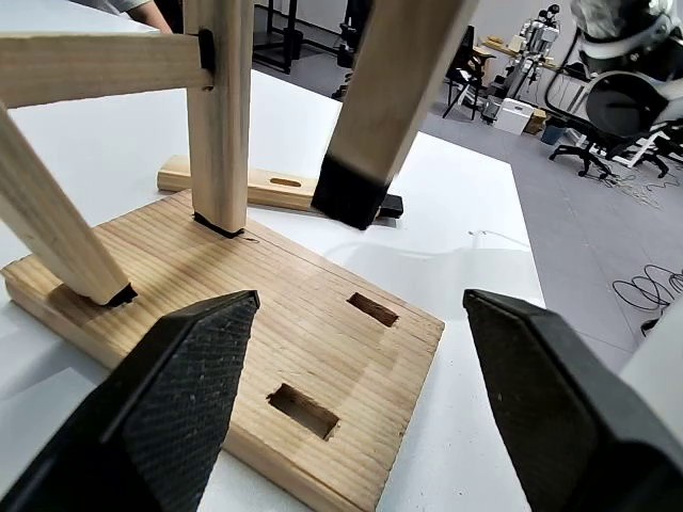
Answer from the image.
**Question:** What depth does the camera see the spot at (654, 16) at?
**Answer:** 23.4 centimetres.

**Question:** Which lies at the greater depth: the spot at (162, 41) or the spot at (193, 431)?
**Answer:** The spot at (162, 41).

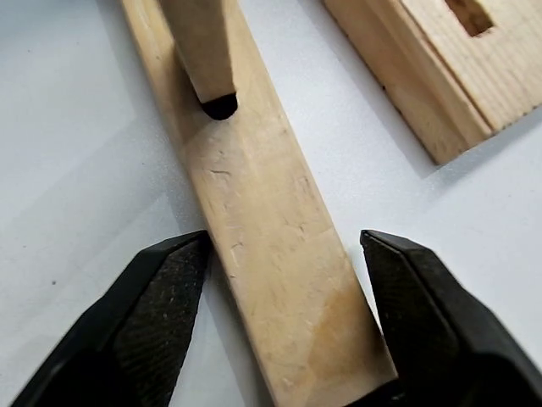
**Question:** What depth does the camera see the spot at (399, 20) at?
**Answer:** 9.8 centimetres.

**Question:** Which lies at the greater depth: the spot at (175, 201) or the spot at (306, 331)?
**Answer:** The spot at (175, 201).

